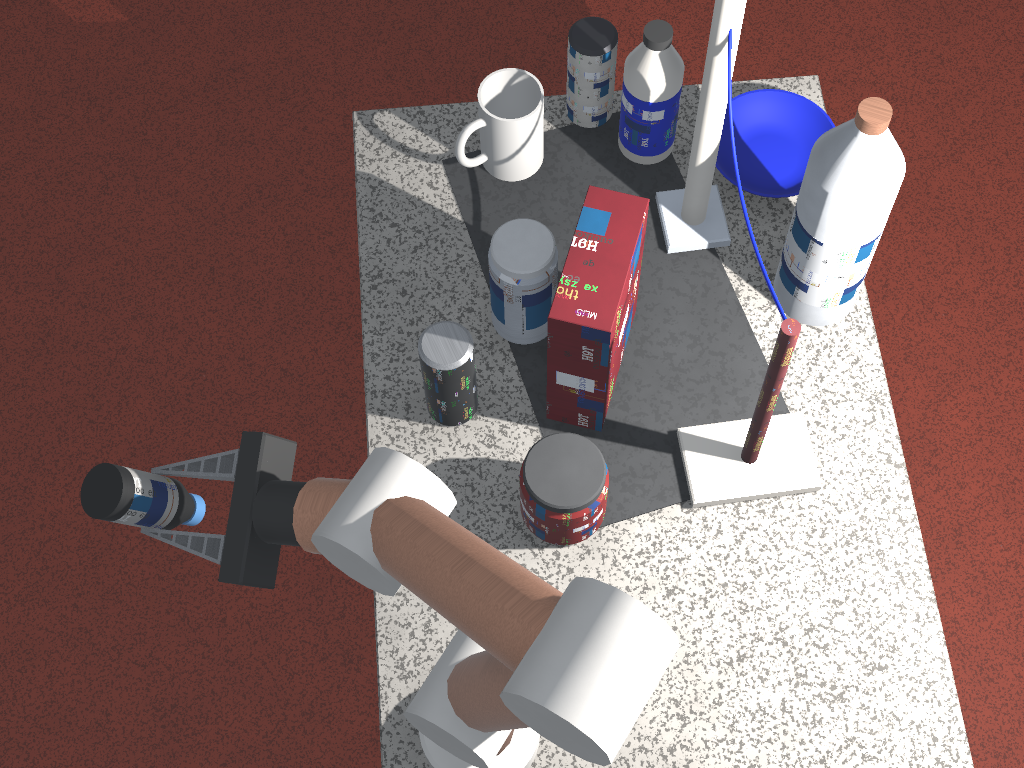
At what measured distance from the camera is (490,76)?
154.5 centimetres

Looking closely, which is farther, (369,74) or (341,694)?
(369,74)

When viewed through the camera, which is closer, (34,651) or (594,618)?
(594,618)

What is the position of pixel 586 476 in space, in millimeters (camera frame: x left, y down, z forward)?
(-69, 86, 1353)

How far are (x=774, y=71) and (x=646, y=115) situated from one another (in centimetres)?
107.9

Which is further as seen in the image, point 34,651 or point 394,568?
point 34,651

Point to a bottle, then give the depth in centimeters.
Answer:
(840, 216), 134.8 centimeters

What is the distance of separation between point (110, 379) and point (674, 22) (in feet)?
3.817

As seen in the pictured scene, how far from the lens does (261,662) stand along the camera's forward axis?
208.2cm

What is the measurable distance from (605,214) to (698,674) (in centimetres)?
44.0

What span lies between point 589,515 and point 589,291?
21.5cm

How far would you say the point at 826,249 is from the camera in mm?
1401

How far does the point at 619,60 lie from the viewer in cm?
255.9

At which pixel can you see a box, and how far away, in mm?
[594,307], 1299 mm

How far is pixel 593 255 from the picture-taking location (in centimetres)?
132.3

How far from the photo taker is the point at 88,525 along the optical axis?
2181 mm

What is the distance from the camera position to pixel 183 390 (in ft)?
7.480

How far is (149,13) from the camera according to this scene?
2623 millimetres

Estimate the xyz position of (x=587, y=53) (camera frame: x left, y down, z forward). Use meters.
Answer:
(-0.079, -0.348, 1.529)
